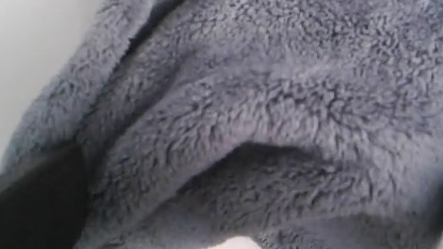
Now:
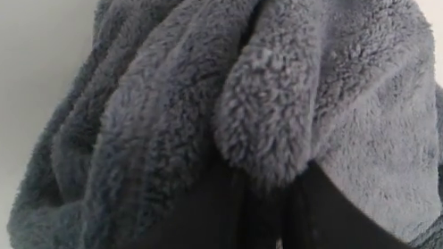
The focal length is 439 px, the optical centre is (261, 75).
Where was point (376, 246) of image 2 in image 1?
on the gripper
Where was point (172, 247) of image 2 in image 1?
on the gripper
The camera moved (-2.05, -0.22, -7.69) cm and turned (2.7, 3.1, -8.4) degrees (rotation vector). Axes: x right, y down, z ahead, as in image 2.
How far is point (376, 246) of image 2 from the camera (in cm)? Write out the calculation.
Same point in image 1: it moves with the camera, so can't triangulate
Estimated depth ≈ 7.3 cm
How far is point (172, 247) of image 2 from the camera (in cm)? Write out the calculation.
Same point in image 1: it moves with the camera, so can't triangulate
Estimated depth ≈ 7.0 cm
